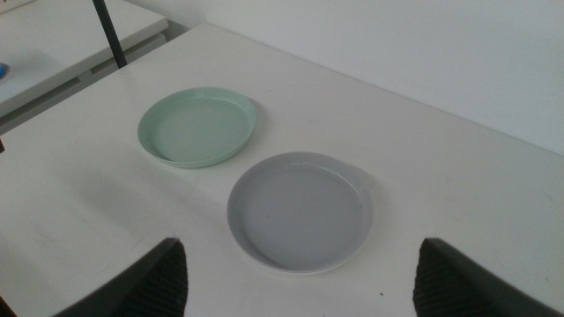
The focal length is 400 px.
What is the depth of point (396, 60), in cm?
65.9
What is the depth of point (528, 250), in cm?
46.8
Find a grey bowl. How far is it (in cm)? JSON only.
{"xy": [300, 210], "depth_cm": 52.0}
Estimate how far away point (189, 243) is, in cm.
50.6
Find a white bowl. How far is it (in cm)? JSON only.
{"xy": [300, 269], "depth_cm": 46.3}
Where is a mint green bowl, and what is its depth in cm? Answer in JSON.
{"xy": [197, 126], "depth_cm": 64.8}
